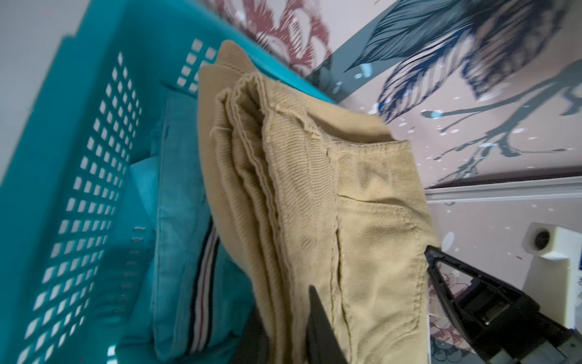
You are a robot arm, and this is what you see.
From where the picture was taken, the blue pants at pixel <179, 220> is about 16.6cm away.
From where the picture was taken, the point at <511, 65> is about 29.2cm away.
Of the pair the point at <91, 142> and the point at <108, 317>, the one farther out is the point at <108, 317>.
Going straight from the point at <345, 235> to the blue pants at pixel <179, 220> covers 14.5cm.
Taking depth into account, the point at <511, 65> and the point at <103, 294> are 54.4cm apart.
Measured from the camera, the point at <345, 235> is 18.9cm away.
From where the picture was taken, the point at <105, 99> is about 12.0cm away.
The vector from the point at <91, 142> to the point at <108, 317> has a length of 13.9cm.
